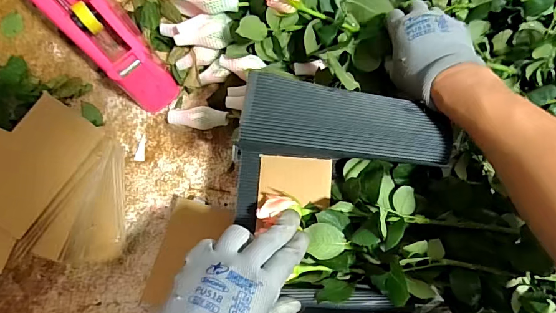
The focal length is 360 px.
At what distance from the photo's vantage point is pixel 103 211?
438mm

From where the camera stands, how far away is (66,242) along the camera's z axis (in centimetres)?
40.8

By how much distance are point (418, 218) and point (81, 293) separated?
1.461 feet

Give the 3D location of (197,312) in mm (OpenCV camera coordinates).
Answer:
(-56, 112, 263)

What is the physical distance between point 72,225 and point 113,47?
10.19 inches

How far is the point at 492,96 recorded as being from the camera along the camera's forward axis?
292mm

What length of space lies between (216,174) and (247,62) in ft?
0.536

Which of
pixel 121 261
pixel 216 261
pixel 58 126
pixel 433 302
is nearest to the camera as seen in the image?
pixel 216 261

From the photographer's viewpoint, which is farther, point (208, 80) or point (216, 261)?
point (208, 80)

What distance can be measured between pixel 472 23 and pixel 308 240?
35.9 cm

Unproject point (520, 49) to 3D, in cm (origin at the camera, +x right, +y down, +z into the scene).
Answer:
(34.8, -15.3, 47.9)

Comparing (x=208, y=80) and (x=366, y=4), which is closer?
(x=366, y=4)

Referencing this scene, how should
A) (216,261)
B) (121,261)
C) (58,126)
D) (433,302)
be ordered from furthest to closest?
(121,261) > (58,126) > (433,302) > (216,261)

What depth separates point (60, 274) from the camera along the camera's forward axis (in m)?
0.504

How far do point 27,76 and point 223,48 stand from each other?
0.911ft

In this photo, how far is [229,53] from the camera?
0.483 meters

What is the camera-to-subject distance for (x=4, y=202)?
1.277 feet

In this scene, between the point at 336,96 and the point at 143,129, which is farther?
the point at 143,129

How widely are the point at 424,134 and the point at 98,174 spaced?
0.354 metres

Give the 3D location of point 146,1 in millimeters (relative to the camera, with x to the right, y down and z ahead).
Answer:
(-188, -225, 536)

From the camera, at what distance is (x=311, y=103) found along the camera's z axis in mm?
356

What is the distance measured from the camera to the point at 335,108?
0.357 metres

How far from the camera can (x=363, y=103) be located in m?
0.358
